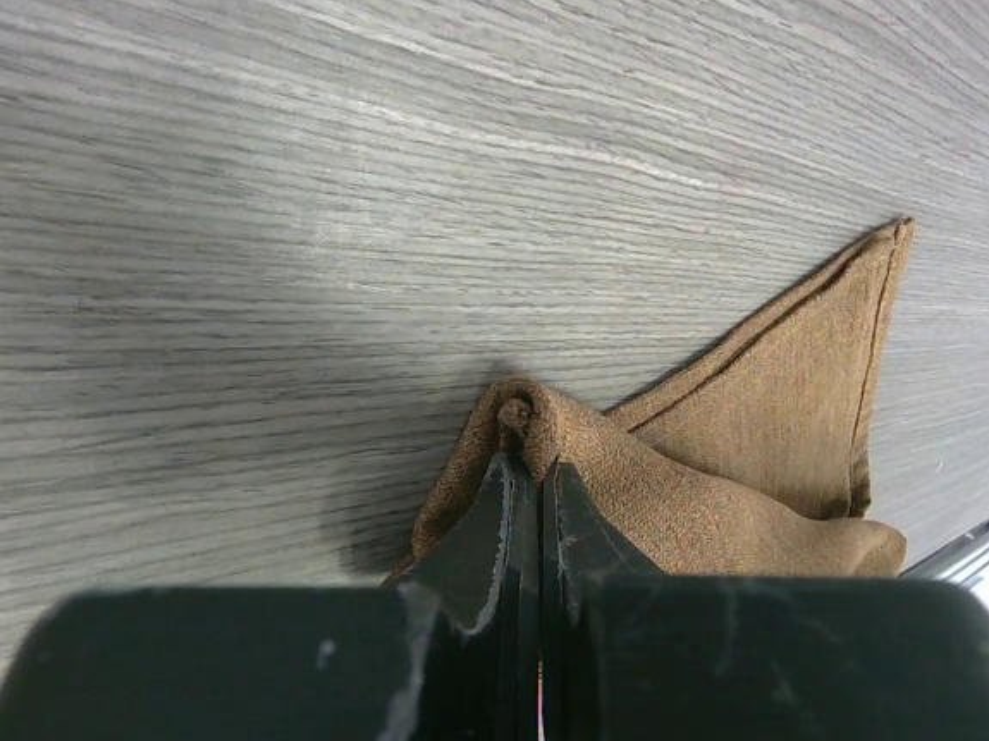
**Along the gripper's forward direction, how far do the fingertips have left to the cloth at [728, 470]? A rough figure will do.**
Approx. 4 cm.

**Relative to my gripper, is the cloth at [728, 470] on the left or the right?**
That's right.

